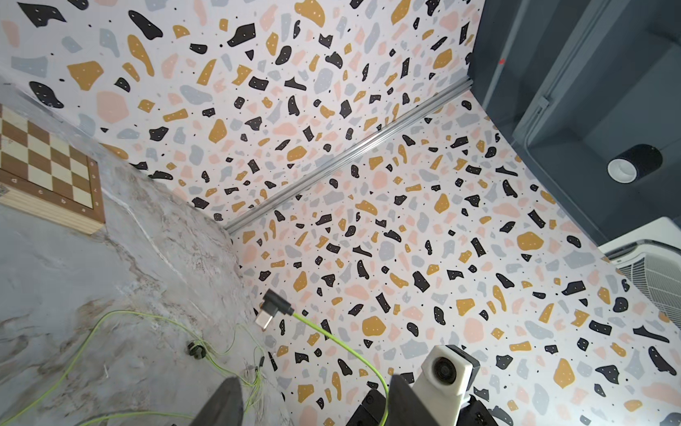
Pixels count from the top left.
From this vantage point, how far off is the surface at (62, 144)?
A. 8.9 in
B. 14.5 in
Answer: B. 14.5 in
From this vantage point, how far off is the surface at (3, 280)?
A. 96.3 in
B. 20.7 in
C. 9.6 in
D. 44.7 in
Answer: C. 9.6 in
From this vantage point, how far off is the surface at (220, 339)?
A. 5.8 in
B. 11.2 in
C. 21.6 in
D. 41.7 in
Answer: C. 21.6 in
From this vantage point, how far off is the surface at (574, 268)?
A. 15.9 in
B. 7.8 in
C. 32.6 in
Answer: C. 32.6 in
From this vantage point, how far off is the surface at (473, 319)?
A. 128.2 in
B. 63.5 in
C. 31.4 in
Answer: C. 31.4 in
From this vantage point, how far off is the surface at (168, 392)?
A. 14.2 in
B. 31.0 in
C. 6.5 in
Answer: A. 14.2 in
